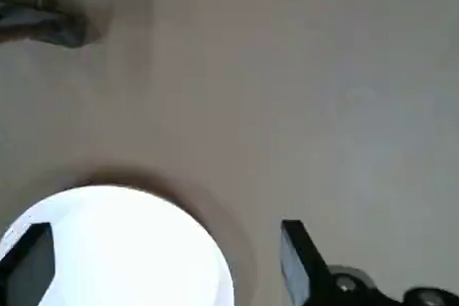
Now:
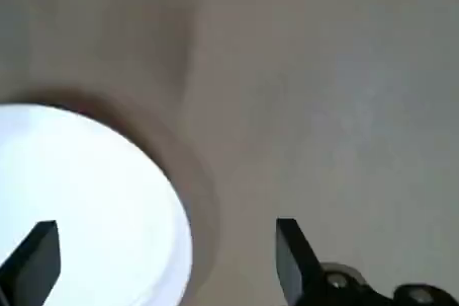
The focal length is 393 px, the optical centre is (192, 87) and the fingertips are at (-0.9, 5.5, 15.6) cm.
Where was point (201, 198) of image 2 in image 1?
[239, 251]
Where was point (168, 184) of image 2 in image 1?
[212, 241]
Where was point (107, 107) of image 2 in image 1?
[161, 182]
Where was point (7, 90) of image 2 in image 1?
[79, 173]
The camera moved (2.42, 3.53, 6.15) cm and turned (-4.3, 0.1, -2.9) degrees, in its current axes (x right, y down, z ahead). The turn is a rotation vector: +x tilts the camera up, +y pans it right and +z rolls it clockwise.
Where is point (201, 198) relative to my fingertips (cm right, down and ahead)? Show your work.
In image 1: (239, 251)
Lens distortion: small
Corrected for the turn = (239, 251) rotated by (4.3, -0.1, 2.9) degrees = (230, 219)
Parallax in x = 230 - 201 = 29 px
Pixels from centre = 230 - 192 = 38 px
Depth = (focal length * move right - pixels from centre * move ahead) / parallax = (393 * 2.42 - 38 * 6.15) / 29 = (951.06 - 233.7) / 29 = 717.36 / 29 = 24.7 cm
Right of the camera = (x - centre x) * depth / focal length = (201 - 192) * 24.7 / 393 = 0.6 cm
Down from the camera = (y - centre y) * depth / focal length = (198 - 87) * 24.7 / 393 = 7.0 cm
From the fingertips = (right, down, depth) - fingertips = (0.6, 7.0, 24.7) - (-0.9, 5.5, 15.6) = (1.5, 1.5, 9.1) cm
Between the fingers? no
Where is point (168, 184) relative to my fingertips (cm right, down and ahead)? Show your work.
In image 1: (212, 241)
Lens distortion: small
Corrected for the turn = (212, 241) rotated by (4.3, -0.1, 2.9) degrees = (204, 209)
Parallax in x = 204 - 168 = 36 px
Pixels from centre = 204 - 192 = 12 px
Depth = (focal length * move right - pixels from centre * move ahead) / parallax = (393 * 2.42 - 12 * 6.15) / 36 = (951.06 - 73.8) / 36 = 877.26 / 36 = 24.4 cm
Right of the camera = (x - centre x) * depth / focal length = (168 - 192) * 24.4 / 393 = -1.5 cm
Down from the camera = (y - centre y) * depth / focal length = (184 - 87) * 24.4 / 393 = 6.0 cm
From the fingertips = (right, down, depth) - fingertips = (-1.5, 6.0, 24.4) - (-0.9, 5.5, 15.6) = (-0.6, 0.5, 8.8) cm
Between the fingers? no
